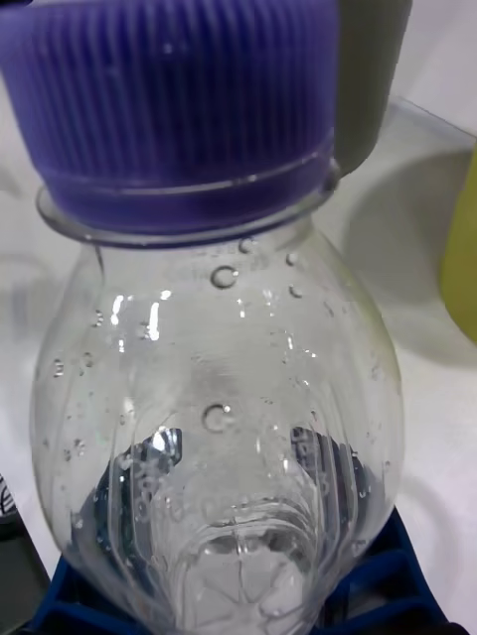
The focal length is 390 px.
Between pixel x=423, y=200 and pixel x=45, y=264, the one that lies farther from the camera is pixel x=45, y=264.
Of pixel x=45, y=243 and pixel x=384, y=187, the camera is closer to pixel x=384, y=187.
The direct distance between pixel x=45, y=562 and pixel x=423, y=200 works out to 49.5cm.
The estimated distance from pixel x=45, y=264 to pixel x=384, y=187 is 39.8cm.
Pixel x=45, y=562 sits 34.8cm from the camera.
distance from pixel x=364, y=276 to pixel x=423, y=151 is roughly 15.7cm
